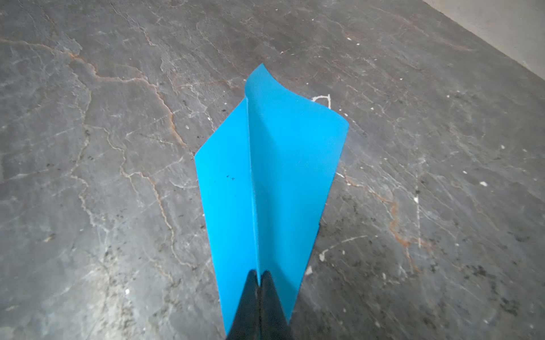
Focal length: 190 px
Depth-wise, which is further back, the wings @ (x=289, y=164) or the point at (x=317, y=63)? Answer in a sentence. -> Ranking the wings @ (x=289, y=164) and the point at (x=317, y=63) by depth, the farther comes out as the point at (x=317, y=63).
need distance the point at (x=136, y=280) to the point at (x=261, y=316)
Answer in a sentence. -> Taking depth into account, the point at (x=136, y=280) and the point at (x=261, y=316) are 7.4 centimetres apart.
Does the camera see the point at (x=136, y=280) at a greater distance than the point at (x=48, y=124)? -> No.
Depth-wise, which is further back, the point at (x=233, y=293) or the point at (x=450, y=98)? Answer in a sentence. -> As for the point at (x=233, y=293) and the point at (x=450, y=98), the farther away is the point at (x=450, y=98).
Tell me the distance from the viewpoint to the point at (x=429, y=121). Answer in a sentence. -> The image puts the point at (x=429, y=121) at a depth of 20.0 centimetres.
